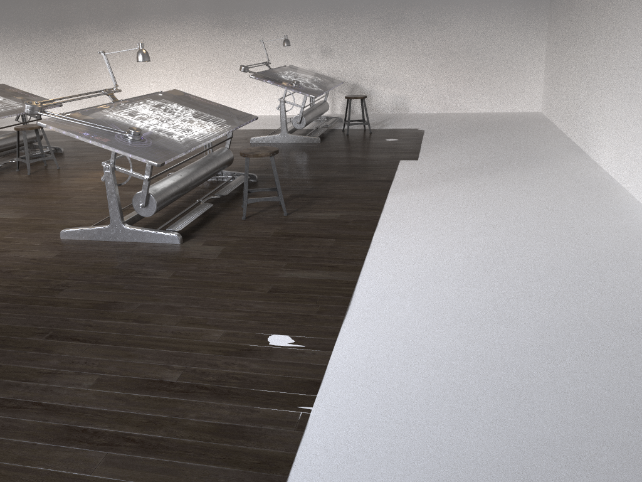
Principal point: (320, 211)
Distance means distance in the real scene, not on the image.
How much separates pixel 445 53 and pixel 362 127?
212 cm

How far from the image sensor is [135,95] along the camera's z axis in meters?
10.6

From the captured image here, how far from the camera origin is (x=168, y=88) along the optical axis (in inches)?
410

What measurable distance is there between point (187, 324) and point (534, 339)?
170 centimetres

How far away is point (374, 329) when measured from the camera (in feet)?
8.99

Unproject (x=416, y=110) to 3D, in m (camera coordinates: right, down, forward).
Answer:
(1.65, -1.74, 9.57)

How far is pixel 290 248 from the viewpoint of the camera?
3.80 m

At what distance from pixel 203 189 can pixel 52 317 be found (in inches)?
99.2

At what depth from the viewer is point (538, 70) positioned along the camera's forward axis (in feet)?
29.4

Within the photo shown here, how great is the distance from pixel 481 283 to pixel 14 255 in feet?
10.4

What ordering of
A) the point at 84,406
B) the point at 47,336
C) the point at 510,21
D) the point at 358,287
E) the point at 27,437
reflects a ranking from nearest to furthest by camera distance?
the point at 27,437 < the point at 84,406 < the point at 47,336 < the point at 358,287 < the point at 510,21

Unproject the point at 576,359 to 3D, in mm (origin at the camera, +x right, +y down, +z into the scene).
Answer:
(1114, 642, 2422)

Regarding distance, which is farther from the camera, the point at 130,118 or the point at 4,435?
the point at 130,118

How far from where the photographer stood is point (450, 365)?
7.94ft

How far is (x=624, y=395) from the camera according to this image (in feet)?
7.14

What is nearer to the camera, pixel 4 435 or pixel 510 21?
pixel 4 435

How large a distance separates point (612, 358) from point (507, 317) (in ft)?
1.68

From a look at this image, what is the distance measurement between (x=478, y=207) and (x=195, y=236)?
88.5 inches

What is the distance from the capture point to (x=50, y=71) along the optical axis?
1082 cm

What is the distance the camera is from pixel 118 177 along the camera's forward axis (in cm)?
597

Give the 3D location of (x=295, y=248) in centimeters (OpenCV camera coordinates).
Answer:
(-17, 25, 381)

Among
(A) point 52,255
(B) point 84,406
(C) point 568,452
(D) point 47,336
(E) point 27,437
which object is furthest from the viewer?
(A) point 52,255

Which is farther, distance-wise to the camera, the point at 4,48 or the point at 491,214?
the point at 4,48
